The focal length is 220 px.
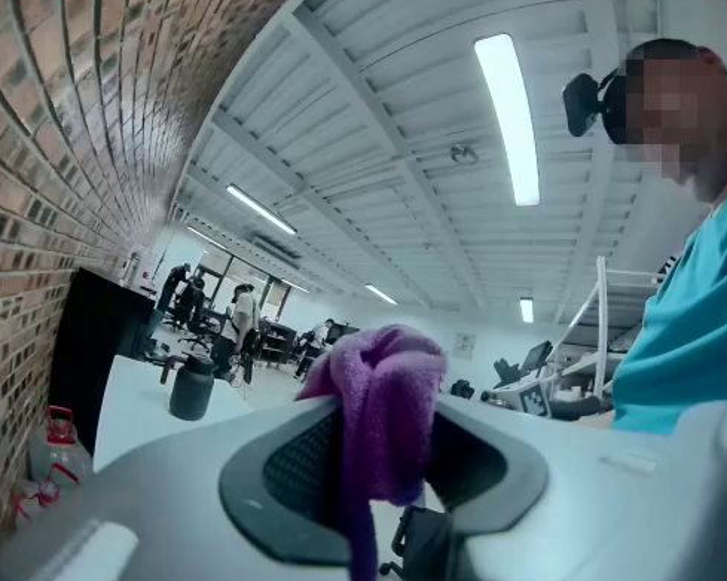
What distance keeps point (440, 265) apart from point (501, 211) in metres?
1.738

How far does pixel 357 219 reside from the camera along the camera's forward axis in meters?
3.338

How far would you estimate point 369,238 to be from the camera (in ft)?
12.448

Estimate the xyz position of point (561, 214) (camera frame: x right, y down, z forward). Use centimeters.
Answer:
(206.2, -79.4, 180.8)

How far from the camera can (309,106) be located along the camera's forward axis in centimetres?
167.8

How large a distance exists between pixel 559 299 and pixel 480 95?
3.914 metres

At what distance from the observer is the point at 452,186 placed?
2113mm

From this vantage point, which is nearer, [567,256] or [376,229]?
[567,256]

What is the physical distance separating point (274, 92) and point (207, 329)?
4.320 metres

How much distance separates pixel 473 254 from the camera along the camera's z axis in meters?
3.184

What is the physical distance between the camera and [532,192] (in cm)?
129.9

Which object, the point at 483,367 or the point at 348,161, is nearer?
the point at 348,161

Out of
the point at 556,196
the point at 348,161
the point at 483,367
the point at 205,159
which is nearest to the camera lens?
the point at 556,196

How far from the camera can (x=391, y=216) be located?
2967mm

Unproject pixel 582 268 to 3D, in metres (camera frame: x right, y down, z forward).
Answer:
(3.000, -0.298, 2.324)

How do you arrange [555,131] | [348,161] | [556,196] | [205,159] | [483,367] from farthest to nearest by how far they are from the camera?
1. [483,367]
2. [205,159]
3. [348,161]
4. [556,196]
5. [555,131]

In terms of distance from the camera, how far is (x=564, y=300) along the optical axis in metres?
3.209

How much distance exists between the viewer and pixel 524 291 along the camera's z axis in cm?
366.1

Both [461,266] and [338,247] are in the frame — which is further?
[338,247]

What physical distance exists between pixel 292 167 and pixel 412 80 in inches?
72.27

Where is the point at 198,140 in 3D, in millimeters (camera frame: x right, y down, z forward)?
(-1794, -1603, 1850)

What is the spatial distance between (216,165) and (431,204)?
3.297 meters

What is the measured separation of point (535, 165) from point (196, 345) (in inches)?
226.45
